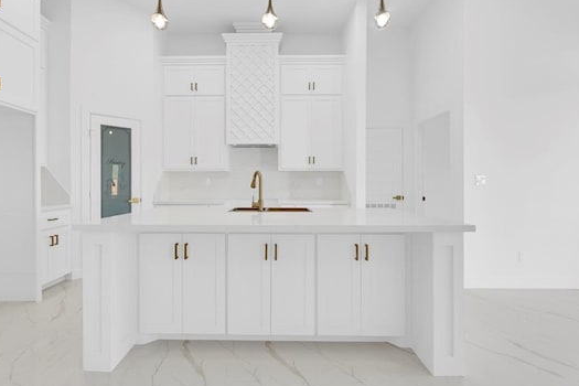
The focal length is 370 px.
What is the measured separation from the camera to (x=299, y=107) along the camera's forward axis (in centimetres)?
532

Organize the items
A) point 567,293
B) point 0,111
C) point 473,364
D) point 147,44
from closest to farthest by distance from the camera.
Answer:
point 473,364, point 0,111, point 567,293, point 147,44

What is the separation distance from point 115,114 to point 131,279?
9.62 feet

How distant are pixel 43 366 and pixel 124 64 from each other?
367cm

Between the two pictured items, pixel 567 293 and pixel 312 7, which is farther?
pixel 312 7

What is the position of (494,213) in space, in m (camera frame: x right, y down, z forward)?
(2.22, 0.21, 4.16)

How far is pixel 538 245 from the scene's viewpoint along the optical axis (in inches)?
165

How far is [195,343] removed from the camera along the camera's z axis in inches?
99.3

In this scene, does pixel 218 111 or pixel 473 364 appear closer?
pixel 473 364

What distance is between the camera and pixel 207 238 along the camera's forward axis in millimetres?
2339

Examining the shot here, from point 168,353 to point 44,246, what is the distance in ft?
6.73

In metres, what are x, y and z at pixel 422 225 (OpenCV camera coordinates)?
(0.70, 0.17, 2.01)

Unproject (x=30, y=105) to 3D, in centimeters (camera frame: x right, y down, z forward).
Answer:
(-239, -81, 322)

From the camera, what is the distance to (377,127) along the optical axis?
576 cm

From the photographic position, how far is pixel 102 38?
4.30 m

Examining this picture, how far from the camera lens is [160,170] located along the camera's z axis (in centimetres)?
530

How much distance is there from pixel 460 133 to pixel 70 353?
13.5ft

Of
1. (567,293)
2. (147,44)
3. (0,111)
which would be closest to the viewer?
(0,111)

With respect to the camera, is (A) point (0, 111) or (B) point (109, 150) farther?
(B) point (109, 150)

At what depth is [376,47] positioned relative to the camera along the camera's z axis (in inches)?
226

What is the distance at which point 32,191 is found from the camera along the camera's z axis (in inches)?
130

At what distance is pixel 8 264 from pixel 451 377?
3780 millimetres

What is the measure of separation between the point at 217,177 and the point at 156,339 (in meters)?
3.38
